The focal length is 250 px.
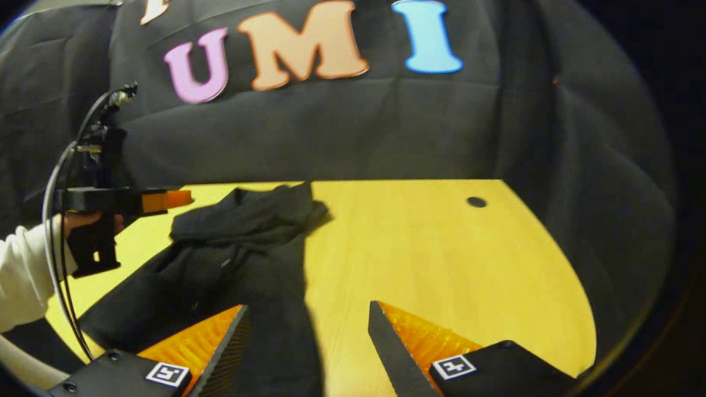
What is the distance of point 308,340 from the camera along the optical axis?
26.3cm

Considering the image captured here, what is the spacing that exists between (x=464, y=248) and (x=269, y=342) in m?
0.369

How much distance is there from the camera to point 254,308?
0.299 m

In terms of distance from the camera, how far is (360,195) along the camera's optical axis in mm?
675

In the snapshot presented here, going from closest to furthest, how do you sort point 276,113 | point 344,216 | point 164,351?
1. point 164,351
2. point 344,216
3. point 276,113

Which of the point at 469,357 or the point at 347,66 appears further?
the point at 347,66

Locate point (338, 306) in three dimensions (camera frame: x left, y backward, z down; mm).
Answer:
(14, -322, 166)

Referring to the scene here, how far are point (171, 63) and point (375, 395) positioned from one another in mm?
1098

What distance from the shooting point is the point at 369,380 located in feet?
0.699

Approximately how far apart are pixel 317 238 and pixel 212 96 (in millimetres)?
652

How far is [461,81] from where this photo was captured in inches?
25.91

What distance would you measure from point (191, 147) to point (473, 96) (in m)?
0.970

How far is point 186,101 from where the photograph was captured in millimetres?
691

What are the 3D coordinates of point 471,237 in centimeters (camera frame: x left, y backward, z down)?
(-23.8, -46.1, 7.9)

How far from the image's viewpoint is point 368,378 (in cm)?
21.6

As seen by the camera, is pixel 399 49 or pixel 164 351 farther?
pixel 399 49

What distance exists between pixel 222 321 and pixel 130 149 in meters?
1.080

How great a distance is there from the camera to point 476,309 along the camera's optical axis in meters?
0.299

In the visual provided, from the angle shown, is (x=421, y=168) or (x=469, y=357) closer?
(x=469, y=357)

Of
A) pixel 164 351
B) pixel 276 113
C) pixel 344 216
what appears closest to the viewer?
pixel 164 351

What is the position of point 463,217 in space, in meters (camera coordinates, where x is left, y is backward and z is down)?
(-0.250, -0.536, 0.041)

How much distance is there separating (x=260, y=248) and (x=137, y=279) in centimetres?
23.0

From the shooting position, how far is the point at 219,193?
2.442 ft
